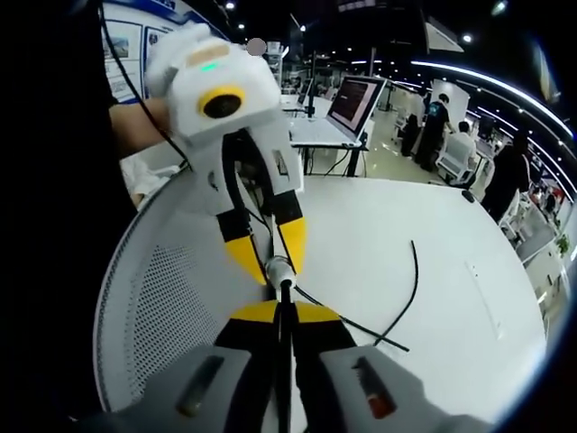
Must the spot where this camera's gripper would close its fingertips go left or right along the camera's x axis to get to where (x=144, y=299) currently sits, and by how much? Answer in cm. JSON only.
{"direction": "left", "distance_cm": 13.2}

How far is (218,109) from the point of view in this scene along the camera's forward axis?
3.62 inches

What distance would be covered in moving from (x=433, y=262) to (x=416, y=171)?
9.502ft

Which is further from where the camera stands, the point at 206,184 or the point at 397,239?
the point at 397,239

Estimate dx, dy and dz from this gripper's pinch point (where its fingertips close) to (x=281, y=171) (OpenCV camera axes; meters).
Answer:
(-0.009, -0.098, 0.019)

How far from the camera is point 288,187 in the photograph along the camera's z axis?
5.73 inches

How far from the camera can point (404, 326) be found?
276 millimetres

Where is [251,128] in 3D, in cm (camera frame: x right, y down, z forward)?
(-2.9, -7.1, 13.6)

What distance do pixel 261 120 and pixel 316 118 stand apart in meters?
0.78

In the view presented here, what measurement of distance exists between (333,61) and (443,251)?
16.798 ft

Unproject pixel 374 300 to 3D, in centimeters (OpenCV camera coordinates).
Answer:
(17.0, 16.2, 32.5)

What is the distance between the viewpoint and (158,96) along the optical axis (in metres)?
0.08

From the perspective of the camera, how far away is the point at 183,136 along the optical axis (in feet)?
0.35

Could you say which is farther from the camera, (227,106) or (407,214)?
(407,214)

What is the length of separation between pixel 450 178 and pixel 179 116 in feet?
10.36

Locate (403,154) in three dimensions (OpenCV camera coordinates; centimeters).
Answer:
(223.1, -124.8, 307.1)

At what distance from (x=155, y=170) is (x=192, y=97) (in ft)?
3.72

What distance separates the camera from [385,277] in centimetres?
36.6

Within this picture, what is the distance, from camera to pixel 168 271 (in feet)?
0.54

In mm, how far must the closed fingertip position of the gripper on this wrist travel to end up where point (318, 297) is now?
230

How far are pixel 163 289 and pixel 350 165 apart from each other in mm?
808

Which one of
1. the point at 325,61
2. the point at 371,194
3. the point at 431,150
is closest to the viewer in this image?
the point at 371,194

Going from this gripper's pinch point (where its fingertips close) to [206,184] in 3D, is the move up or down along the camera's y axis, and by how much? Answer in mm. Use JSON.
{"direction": "up", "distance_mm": 89}

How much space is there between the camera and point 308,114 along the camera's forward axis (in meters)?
1.23

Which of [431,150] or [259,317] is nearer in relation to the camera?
[259,317]

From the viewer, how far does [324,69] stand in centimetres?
364.9

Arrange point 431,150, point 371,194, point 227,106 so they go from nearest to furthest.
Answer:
point 227,106 < point 371,194 < point 431,150
